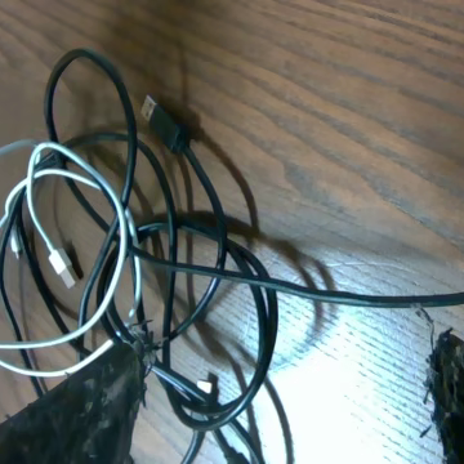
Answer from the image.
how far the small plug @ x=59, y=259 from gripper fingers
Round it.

About 24 cm from the small plug @ x=59, y=259.

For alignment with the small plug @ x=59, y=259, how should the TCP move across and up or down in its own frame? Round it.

Shift 15 cm left and 6 cm down.

